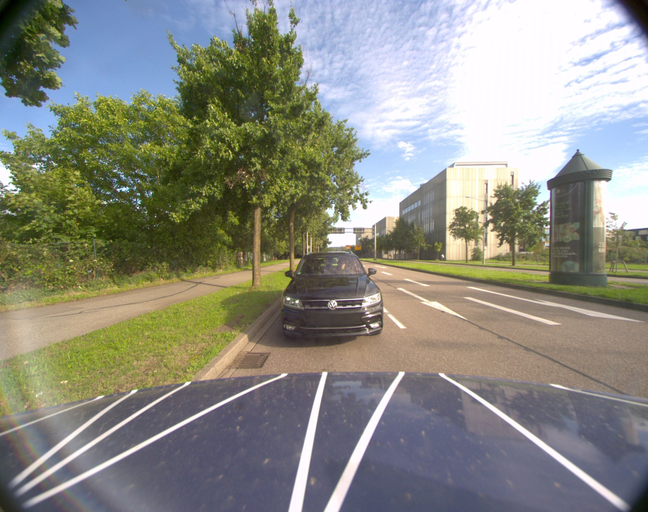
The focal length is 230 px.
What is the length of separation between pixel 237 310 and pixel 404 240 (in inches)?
2546

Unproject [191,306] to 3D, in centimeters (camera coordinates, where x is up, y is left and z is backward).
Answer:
(-148, 419, -710)

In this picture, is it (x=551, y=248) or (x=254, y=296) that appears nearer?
(x=254, y=296)

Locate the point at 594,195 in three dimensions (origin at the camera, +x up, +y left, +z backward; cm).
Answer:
(234, -997, -843)

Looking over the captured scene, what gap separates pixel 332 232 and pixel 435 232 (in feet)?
128

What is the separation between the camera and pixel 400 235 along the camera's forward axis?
6506cm

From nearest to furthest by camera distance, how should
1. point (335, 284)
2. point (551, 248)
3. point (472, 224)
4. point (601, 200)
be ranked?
point (335, 284) → point (601, 200) → point (551, 248) → point (472, 224)

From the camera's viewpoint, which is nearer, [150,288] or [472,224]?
[150,288]

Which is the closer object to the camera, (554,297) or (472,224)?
(554,297)

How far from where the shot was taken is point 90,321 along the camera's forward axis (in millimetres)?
5366

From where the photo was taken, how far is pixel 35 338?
167 inches

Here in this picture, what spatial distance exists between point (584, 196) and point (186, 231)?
19.0m

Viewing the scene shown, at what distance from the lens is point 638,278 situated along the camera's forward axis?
52.0 ft

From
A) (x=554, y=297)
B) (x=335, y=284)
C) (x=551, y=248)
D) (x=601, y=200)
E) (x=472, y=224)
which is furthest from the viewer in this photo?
(x=472, y=224)

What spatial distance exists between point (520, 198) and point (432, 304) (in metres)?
29.2

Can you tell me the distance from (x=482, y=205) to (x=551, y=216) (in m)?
57.3

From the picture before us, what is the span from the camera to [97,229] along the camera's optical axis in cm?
1008

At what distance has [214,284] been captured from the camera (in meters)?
12.0

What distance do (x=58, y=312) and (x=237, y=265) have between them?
14987 millimetres

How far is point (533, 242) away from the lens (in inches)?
998

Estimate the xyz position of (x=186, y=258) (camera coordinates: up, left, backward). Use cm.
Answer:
(3, 856, -1405)

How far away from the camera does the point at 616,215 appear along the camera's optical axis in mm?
18230

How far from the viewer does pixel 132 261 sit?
950 cm
